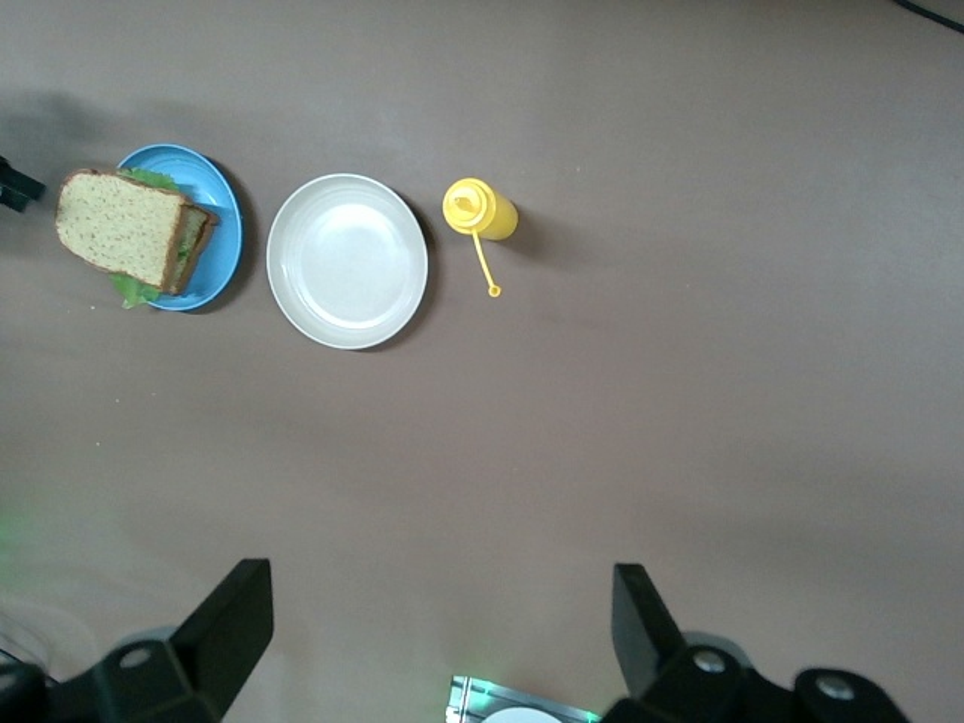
**Question:** Would the gripper still be short of the yellow squeeze bottle after advancing 33 inches in the direction it points?
**Answer:** no

**Question:** The yellow squeeze bottle is the target. How far do I shift sideways and vertically to align? No need to be exact.
**Answer:** I'd say 0 inches right and 6 inches up.

